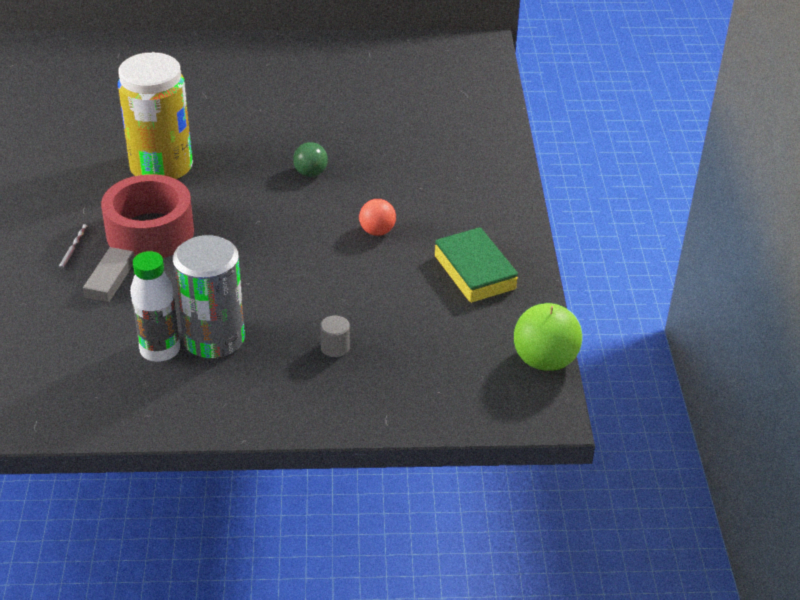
The camera is separated from the block at (109, 274) by 1.48 m.
Measured in 3D, the distance from the can at (209, 296) to the spot at pixel (559, 321) is 0.36 m.
Relative to the camera, the cylinder at (335, 336) sits at a depth of 1.39 m.
Looking through the camera, the spot at pixel (154, 191) is about 1.57 m away.
From where the picture was taken, the can at (209, 296) is about 1.34 m away.
distance from the block at (109, 274) to the spot at pixel (173, 331) is roughly 0.14 m
From where the picture was taken, the spot at pixel (559, 321) is about 1.36 m away.
The range offset of the spot at pixel (230, 203) beyond the spot at pixel (173, 331) is 0.22 m.
